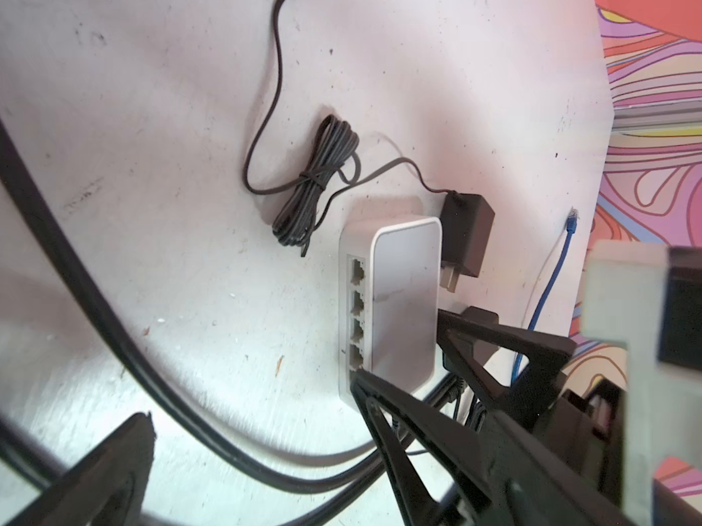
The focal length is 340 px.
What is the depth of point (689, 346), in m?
0.101
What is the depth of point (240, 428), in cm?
15.5
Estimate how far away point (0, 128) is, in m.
0.088
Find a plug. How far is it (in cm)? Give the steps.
Location: (467, 214)
Opposite edges: (447, 289), (472, 194)
Apparent size = sqrt((472 - 447)**2 + (289 - 194)**2) = 98 px
True size ~ 6.6 cm
Distance = focal length * true size / apparent size = 340 * 6.6 / 98 = 22.9 cm
